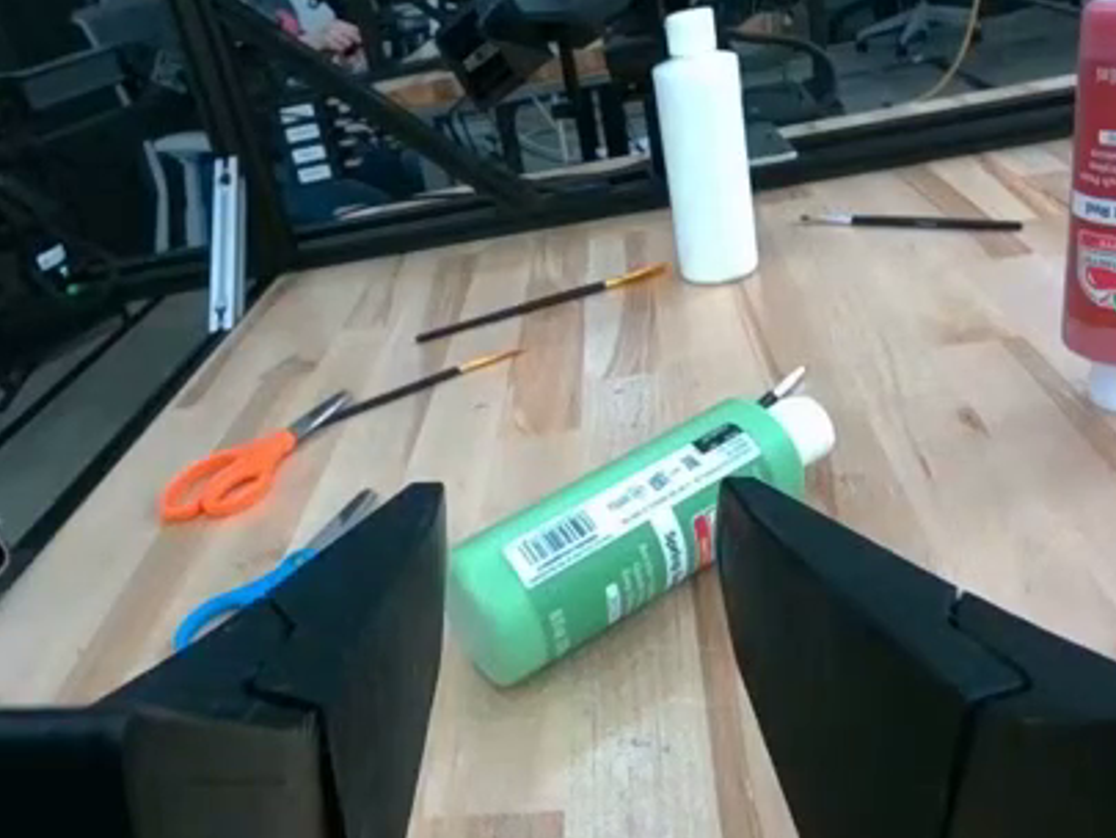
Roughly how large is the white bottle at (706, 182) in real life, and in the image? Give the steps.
True size ≈ 16.3 cm
Edges: (689, 9), (717, 283)
Size in the image = √((717 − 689)² + (283 − 9)²) = 275 px
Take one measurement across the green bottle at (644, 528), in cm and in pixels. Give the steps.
True size ≈ 4.6 cm
Edges: (607, 466), (676, 581)
Size in the image = √((676 − 607)² + (581 − 466)²) = 134 px
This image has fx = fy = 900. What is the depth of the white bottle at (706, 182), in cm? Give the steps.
Depth = focal length × true size / size in the image = 900 × 16.3 / 275 = 53.3 cm
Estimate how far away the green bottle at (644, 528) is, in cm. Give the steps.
Depth = focal length × true size / size in the image = 900 × 4.6 / 134 = 30.9 cm
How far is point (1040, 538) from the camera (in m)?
0.315
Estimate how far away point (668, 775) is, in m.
0.263
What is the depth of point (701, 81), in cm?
51.7
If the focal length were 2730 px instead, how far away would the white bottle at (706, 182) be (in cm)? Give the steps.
Depth = focal length × true size / size in the image = 2730 × 16.3 / 275 = 161.8 cm
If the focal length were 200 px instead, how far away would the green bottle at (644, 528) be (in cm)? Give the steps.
Depth = focal length × true size / size in the image = 200 × 4.6 / 134 = 6.9 cm
